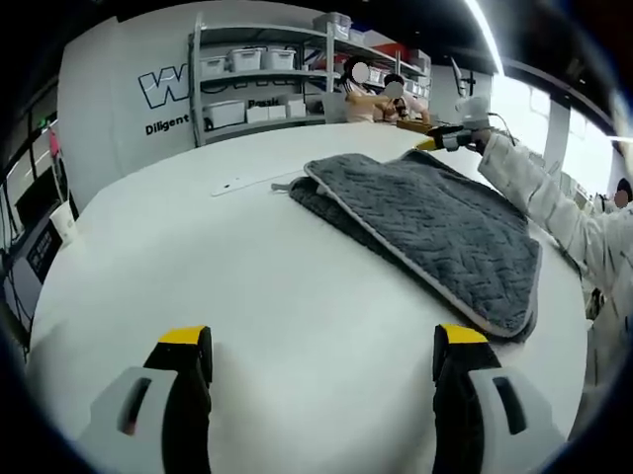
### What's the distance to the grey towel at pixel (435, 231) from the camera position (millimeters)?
Measured from the camera, the grey towel at pixel (435, 231) is 186 mm away.

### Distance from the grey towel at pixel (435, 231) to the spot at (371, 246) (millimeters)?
The 3D distance between the spot at (371, 246) and the grey towel at pixel (435, 231) comes to 68 mm.

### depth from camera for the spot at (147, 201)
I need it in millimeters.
From where the picture was taken, the spot at (147, 201) is about 312 mm away.

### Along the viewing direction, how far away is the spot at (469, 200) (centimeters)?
The spot at (469, 200) lies at roughly 26.4 cm from the camera.

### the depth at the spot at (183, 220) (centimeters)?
Measured from the camera, the spot at (183, 220) is 24.9 cm away.

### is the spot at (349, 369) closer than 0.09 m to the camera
no

